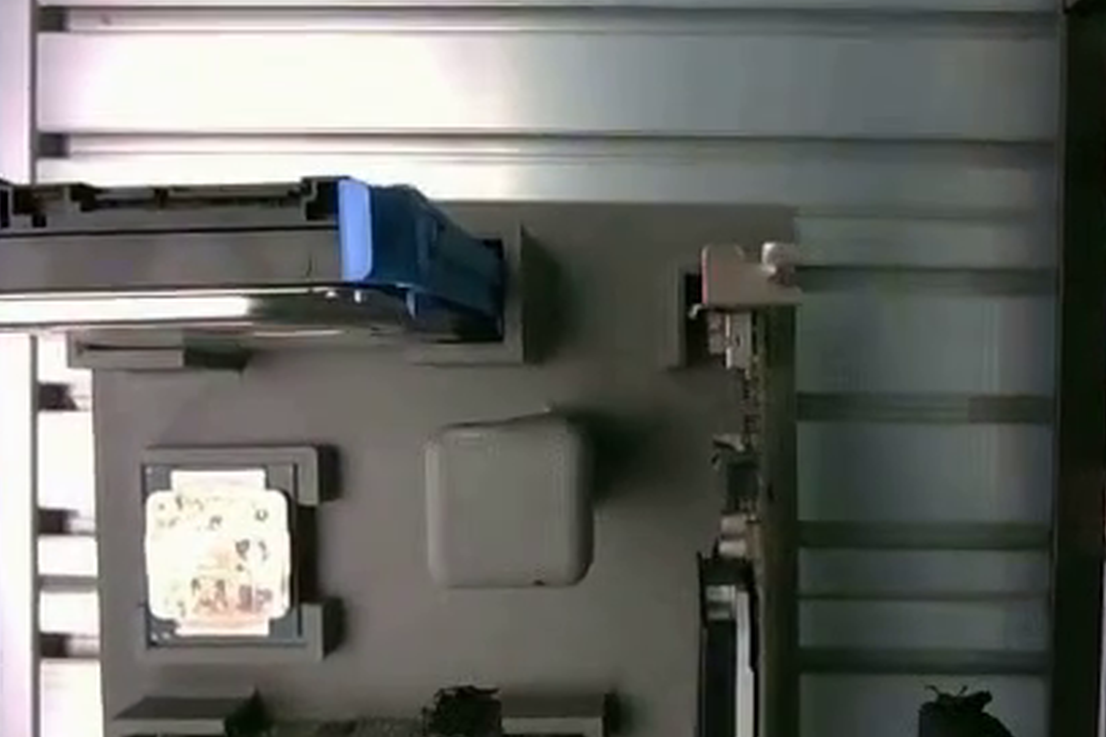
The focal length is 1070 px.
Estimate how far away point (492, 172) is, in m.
0.332
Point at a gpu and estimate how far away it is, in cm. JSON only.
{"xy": [738, 635], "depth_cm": 25.2}
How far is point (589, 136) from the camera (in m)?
0.331
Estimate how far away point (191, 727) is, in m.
0.308
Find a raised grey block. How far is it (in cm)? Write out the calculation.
Location: (510, 505)
Edge pixels: (509, 418), (509, 586)
Size in pixels = 586 − 418 = 168 px
Real size ≈ 3.0 cm
Distance from the camera = focal length × real size ÷ size in pixels = 1070 × 3.0 ÷ 168 = 19.1 cm
